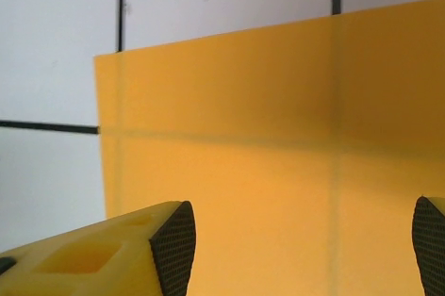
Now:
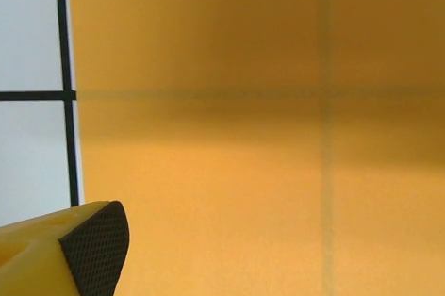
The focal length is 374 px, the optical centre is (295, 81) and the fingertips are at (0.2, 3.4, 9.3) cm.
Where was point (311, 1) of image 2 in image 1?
[324, 46]
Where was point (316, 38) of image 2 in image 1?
[327, 81]
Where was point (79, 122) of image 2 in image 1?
[102, 152]
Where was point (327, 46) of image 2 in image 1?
[337, 89]
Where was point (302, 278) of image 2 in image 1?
out of view
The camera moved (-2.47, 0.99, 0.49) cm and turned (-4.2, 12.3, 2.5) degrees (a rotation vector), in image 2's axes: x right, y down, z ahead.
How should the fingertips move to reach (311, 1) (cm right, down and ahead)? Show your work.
Same point in image 1: (324, 46)
Lens distortion: small
Corrected for the turn = (324, 46) rotated by (4.2, -12.3, -2.5) degrees = (241, 18)
Shift in x = 241 - 311 = -70 px
Pixels from centre = 241 - 295 = -54 px
Depth = (focal length * move right - pixels from centre * move ahead) / shift = (374 * (-2.47) - (-54) * 0.49) / (-70) = (-923.78 - (-26.46)) / (-70) = -897.32 / (-70) = 12.8 cm
Right of the camera = (x - centre x) * depth / focal length = (311 - 295) * 12.8 / 374 = 0.5 cm
Down from the camera = (y - centre y) * depth / focal length = (1 - 81) * 12.8 / 374 = -2.7 cm
Offset = (right, down, depth) - fingertips = (0.5, -2.7, 12.8) - (0.2, 3.4, 9.3) = (0.3, -6.1, 3.5) cm
If I closed now, would that point be between the fingertips? no
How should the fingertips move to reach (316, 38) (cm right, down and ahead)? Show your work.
Same point in image 1: (327, 81)
Lens distortion: small
Corrected for the turn = (327, 81) rotated by (4.2, -12.3, -2.5) degrees = (246, 54)
Shift in x = 246 - 316 = -70 px
Pixels from centre = 246 - 295 = -49 px
Depth = (focal length * move right - pixels from centre * move ahead) / shift = (374 * (-2.47) - (-49) * 0.49) / (-70) = (-923.78 - (-24.01)) / (-70) = -899.77 / (-70) = 12.9 cm
Right of the camera = (x - centre x) * depth / focal length = (316 - 295) * 12.9 / 374 = 0.7 cm
Down from the camera = (y - centre y) * depth / focal length = (38 - 81) * 12.9 / 374 = -1.5 cm
Offset = (right, down, depth) - fingertips = (0.7, -1.5, 12.9) - (0.2, 3.4, 9.3) = (0.5, -4.9, 3.6) cm
If I closed now, would that point be between the fingertips? no
